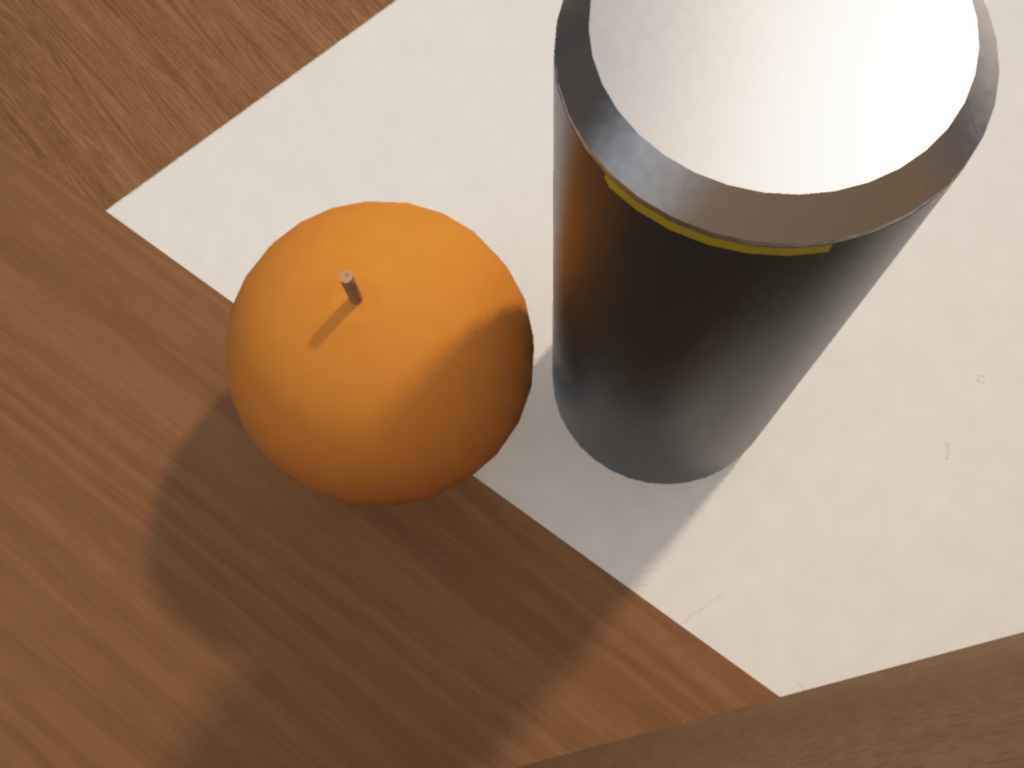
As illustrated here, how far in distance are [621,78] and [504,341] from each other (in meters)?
0.09

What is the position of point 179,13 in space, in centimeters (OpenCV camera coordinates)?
(-34.9, -38.8, 102.2)

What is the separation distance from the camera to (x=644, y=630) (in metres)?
0.22

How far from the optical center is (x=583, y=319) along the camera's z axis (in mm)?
161

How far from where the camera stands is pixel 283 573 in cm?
23.0

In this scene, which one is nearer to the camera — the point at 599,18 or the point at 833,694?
the point at 599,18

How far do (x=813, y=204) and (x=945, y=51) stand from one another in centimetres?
2.5

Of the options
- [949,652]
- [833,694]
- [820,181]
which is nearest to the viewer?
[820,181]

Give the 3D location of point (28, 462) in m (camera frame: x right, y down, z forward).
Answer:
(-0.119, 0.019, 0.240)

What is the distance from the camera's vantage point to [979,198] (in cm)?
25.4

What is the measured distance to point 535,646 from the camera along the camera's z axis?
222mm

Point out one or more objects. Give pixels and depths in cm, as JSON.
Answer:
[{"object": "can", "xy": [738, 201], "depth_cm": 10.8}]

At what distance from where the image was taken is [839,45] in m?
0.11

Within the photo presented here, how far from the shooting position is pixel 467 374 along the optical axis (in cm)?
18.8

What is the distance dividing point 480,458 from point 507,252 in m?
0.07

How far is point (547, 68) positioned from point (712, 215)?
17.6cm

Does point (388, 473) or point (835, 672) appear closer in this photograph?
point (388, 473)

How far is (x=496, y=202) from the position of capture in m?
0.26
